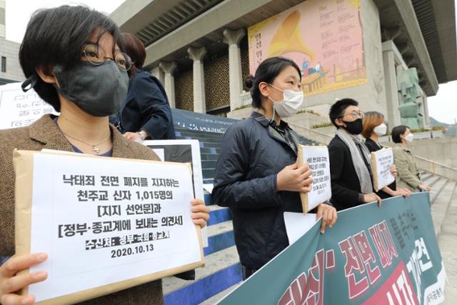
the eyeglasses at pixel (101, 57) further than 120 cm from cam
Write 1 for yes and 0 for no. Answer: 0
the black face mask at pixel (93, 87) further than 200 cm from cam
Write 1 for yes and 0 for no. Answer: 0
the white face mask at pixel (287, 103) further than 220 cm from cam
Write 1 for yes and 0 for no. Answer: 0
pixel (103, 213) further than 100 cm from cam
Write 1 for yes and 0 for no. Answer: 0
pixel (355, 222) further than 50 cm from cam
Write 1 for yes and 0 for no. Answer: 1
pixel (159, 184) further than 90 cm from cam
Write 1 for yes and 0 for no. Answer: 0
